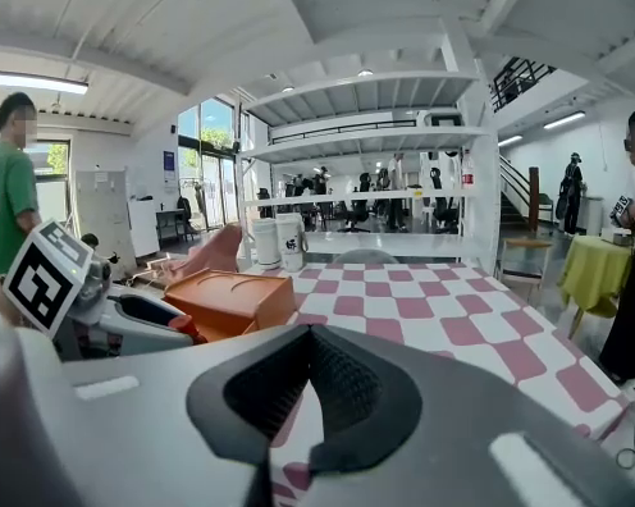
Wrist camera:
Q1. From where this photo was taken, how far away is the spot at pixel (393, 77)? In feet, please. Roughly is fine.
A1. 3

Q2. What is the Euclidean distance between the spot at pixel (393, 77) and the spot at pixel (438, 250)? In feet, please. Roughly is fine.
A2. 4

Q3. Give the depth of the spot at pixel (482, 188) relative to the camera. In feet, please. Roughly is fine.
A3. 4

